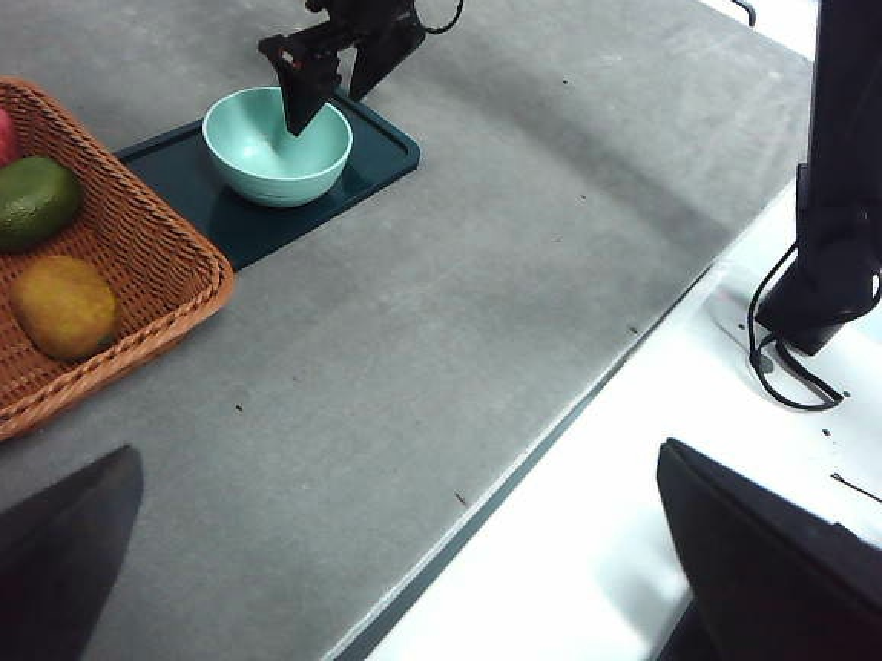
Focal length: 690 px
Prompt: Which side of the yellowish fruit would you tap to send it toward the middle of the picture, left or right?
Response: left

Prompt: If only the right half of the picture were kept, would the yellowish fruit be cropped out?
Response: yes

Prompt: Which vertical edge of the picture, right or left, is furthest from the green fruit at (22, 201)?
Response: right

